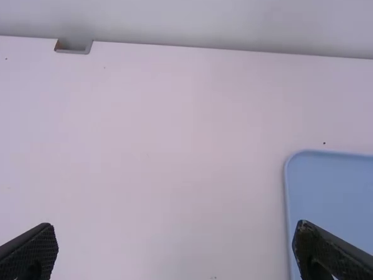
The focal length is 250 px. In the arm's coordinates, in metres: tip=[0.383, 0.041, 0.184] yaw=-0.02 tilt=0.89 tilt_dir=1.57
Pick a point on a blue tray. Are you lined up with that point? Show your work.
Blue tray: at (338, 196)
Going straight down, the gripper lands at: (179, 252)
Error right in the picture: about 0.207 m
Error up in the picture: about 0.066 m
Picture right, in the arm's axes = (cos(yaw), sin(yaw)) = (cos(-0.02), sin(-0.02)) = (1.000, -0.020)
Picture up, in the arm's axes = (-sin(yaw), cos(yaw)) = (0.020, 1.000)
Move = error right * picture right + error up * picture up = 0.207 * (1.000, -0.020) + 0.066 * (0.020, 1.000) = (0.208, 0.062) m
Target = tip + move = (0.383, 0.041) + (0.208, 0.062) = (0.591, 0.103) m
Distance to move = sqrt(0.208^2 + 0.062^2) = 0.217 m
Lined up (within 0.02 m)? 0.217 >= 0.02, so no
